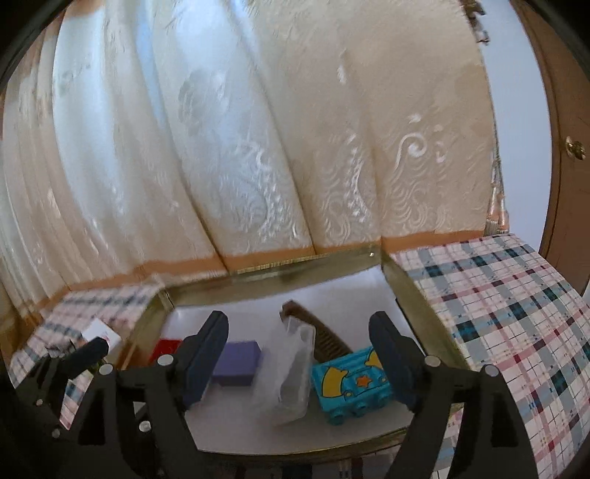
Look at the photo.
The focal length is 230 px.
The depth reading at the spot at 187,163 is 27 centimetres.
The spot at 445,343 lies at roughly 13 centimetres from the camera.
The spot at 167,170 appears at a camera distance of 26 centimetres.
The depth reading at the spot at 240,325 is 24 centimetres.
